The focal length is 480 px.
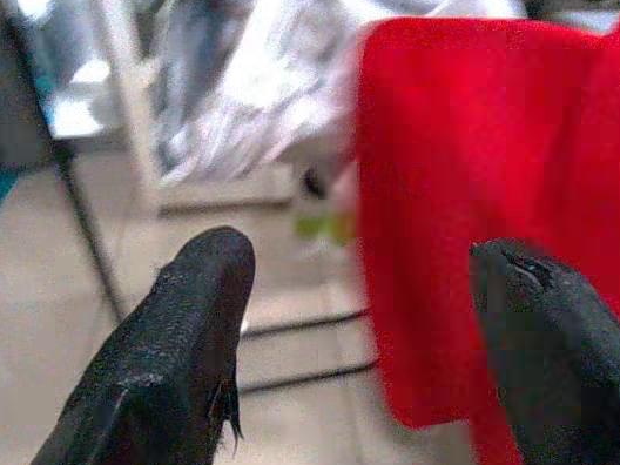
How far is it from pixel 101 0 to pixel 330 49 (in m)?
0.735

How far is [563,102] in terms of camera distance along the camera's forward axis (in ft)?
0.798

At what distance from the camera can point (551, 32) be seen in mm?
242

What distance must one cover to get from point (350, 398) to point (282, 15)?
28.59 inches

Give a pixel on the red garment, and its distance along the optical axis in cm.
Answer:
(530, 195), 26.1 cm

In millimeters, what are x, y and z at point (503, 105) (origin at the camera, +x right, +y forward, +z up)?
(110, 266, 73)

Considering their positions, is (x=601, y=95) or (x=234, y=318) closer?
(x=234, y=318)

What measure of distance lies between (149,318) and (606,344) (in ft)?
0.206

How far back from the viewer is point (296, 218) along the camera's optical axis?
0.911 meters

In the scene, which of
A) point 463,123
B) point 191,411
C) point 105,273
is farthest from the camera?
point 105,273

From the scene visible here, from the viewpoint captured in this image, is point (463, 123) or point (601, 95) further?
point (463, 123)

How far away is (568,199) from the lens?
23.8 centimetres

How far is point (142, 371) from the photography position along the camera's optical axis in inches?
2.41

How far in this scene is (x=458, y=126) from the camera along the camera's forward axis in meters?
0.283

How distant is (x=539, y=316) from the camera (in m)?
0.071

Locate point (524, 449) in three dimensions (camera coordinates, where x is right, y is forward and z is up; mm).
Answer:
(36, 78, -36)

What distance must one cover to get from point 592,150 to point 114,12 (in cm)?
109.2

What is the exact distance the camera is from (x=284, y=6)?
1.760 ft
